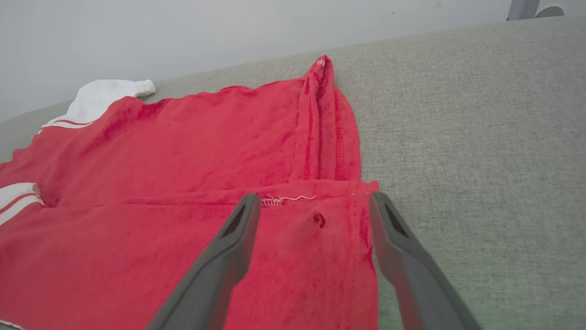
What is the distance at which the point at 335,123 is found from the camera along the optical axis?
0.673 ft

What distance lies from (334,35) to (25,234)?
0.471 metres

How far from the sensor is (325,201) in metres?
0.159

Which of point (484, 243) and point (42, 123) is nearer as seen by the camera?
point (484, 243)

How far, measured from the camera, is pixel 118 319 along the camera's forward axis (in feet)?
0.520

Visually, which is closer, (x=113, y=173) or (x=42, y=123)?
(x=113, y=173)

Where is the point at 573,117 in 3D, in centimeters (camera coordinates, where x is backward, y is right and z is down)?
(-15.9, 18.5, -3.1)

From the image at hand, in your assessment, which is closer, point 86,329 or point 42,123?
point 86,329

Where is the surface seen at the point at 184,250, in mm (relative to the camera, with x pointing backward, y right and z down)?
(-170, -66, 53)

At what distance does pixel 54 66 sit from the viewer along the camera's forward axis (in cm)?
59.7

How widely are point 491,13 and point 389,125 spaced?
1.238 feet

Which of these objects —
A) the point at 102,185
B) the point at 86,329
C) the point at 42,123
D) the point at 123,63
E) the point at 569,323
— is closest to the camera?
the point at 569,323

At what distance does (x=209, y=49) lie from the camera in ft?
1.701

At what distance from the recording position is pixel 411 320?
0.067 meters

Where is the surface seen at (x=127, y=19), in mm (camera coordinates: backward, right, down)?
(-487, -304, -266)

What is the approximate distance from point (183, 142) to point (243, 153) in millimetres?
68

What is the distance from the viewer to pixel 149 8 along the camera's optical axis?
46.6 cm

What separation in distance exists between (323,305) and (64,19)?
674 millimetres

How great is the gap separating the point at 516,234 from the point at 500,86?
0.396 feet

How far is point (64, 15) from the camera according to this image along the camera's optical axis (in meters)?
0.493

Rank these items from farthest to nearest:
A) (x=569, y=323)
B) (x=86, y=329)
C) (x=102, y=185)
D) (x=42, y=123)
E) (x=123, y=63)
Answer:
(x=123, y=63)
(x=42, y=123)
(x=102, y=185)
(x=86, y=329)
(x=569, y=323)

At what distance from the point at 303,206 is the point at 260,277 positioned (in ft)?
0.147

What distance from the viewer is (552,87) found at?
0.178 metres
